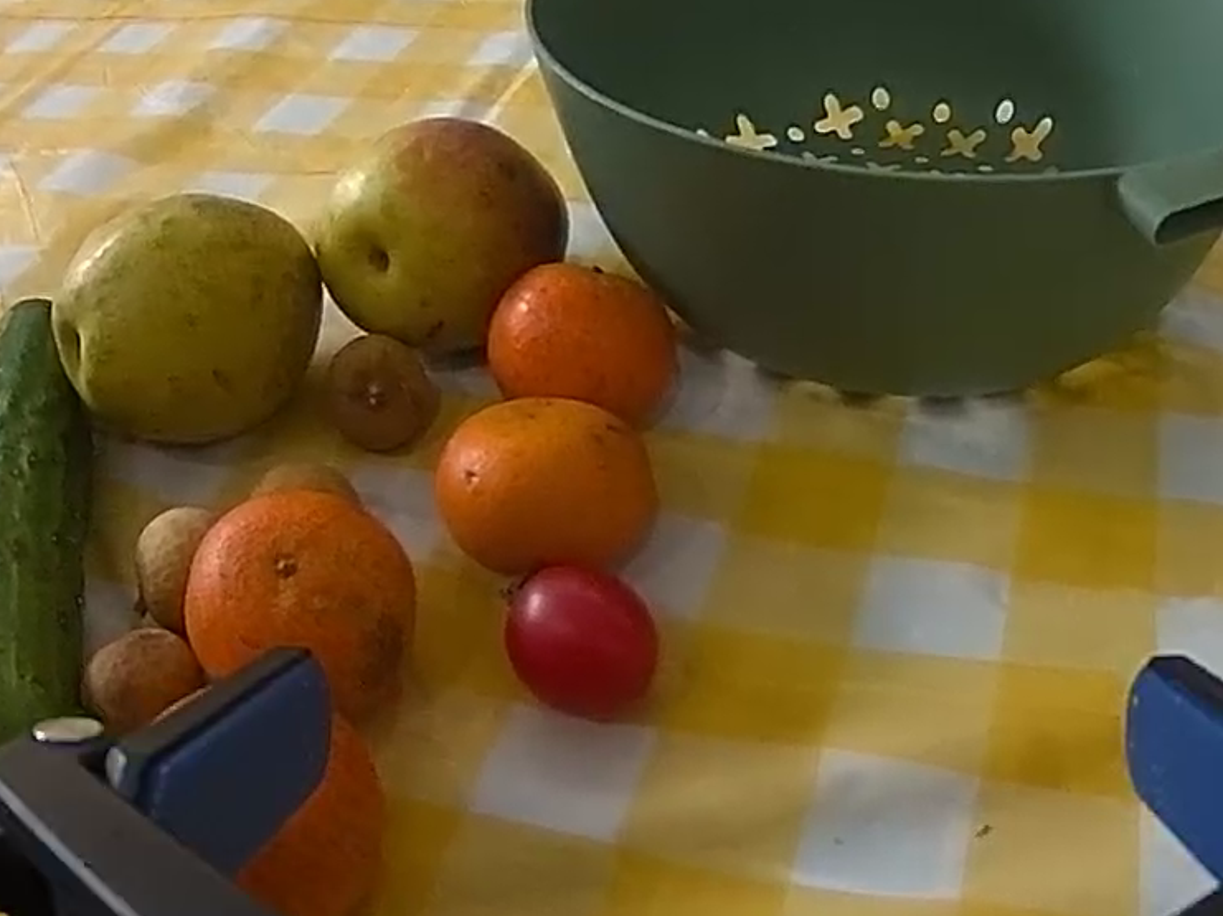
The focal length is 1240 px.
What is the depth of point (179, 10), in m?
0.514
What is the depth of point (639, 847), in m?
0.215
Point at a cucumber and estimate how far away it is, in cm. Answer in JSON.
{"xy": [12, 476], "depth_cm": 24.7}
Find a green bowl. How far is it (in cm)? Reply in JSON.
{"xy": [920, 132], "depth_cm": 39.8}
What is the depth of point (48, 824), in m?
0.071
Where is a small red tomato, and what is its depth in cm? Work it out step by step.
Position in the image: (581, 639)
Edges: (505, 616), (654, 666)
Size in the image = sqrt((654 - 505)**2 + (666 - 616)**2) = 157 px
Real size ~ 3.0 cm
Depth = focal length * real size / size in the image = 1240 * 3.0 / 157 = 23.7 cm
